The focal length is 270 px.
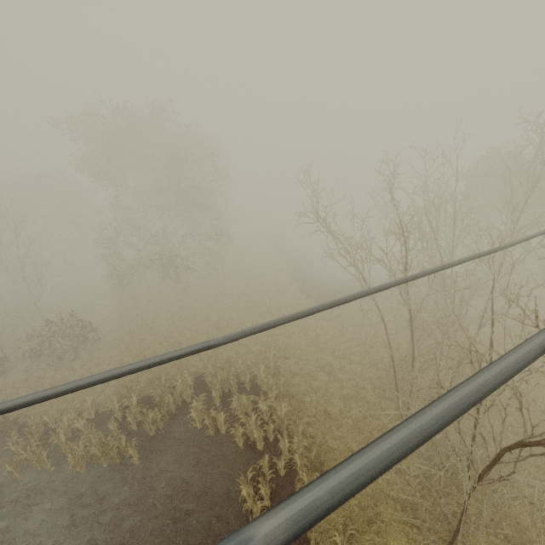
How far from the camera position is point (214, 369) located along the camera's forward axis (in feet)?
52.7

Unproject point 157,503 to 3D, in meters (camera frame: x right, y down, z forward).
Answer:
(-4.61, 9.31, 10.97)

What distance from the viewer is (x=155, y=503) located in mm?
10977

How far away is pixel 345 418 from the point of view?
43.1 feet

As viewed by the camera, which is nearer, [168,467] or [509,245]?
[509,245]

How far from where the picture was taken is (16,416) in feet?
51.9

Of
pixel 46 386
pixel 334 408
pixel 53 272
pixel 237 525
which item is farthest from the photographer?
pixel 53 272

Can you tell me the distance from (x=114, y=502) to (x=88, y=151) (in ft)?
78.7

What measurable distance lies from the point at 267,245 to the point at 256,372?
29754 millimetres

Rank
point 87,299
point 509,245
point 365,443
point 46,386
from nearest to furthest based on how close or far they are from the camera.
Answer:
point 509,245, point 365,443, point 46,386, point 87,299

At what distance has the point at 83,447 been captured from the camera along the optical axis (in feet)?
42.0

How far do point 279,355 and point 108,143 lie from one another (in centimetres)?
2315

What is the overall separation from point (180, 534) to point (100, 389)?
10.4m

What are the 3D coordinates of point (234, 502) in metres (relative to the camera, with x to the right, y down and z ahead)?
(-1.49, 9.05, 10.70)

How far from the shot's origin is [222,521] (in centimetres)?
1017

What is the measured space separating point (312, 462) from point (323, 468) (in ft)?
1.86

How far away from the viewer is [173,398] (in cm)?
1465

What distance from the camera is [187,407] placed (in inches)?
602

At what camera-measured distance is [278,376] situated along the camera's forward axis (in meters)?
16.2

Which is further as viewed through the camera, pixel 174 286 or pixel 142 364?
pixel 174 286

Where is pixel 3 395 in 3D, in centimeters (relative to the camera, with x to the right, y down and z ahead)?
(-1676, 768, 1700)

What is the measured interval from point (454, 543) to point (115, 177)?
1185 inches

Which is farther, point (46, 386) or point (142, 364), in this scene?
point (46, 386)
